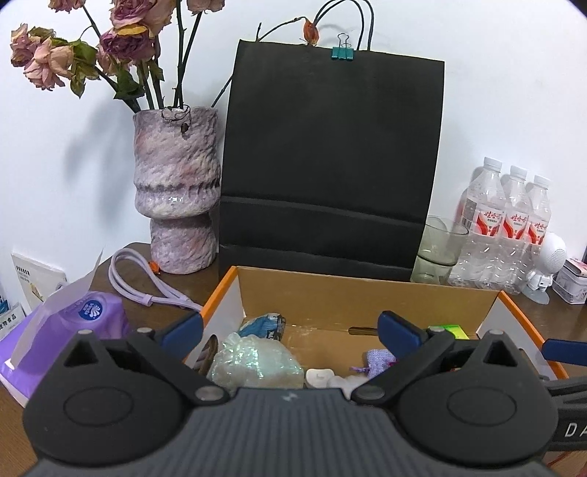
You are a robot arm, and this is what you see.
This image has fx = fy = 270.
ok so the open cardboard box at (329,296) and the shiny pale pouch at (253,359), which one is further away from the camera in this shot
the open cardboard box

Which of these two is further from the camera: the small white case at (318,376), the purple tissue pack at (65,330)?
the small white case

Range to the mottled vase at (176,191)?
0.34 m

